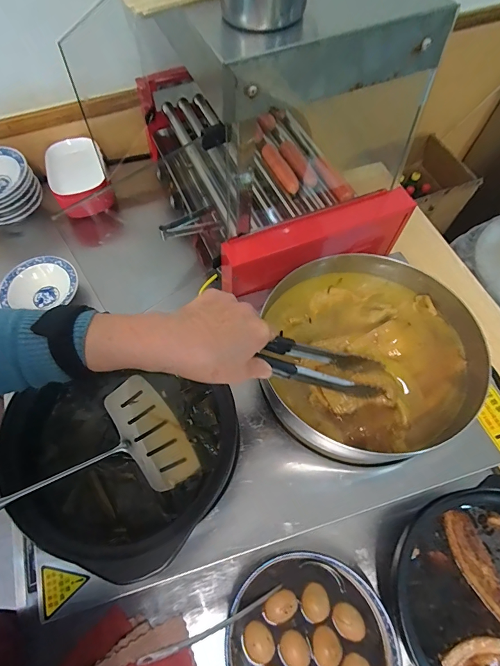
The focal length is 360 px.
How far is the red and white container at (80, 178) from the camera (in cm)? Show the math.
Opposite edges: (65, 139), (90, 217)
True size ≈ 20.9 cm
Size in the image = √((90 - 65)² + (217 - 139)²) = 82 px
Distance = focal length · true size / size in the image = 360 · 20.9 / 82 = 91.8 cm
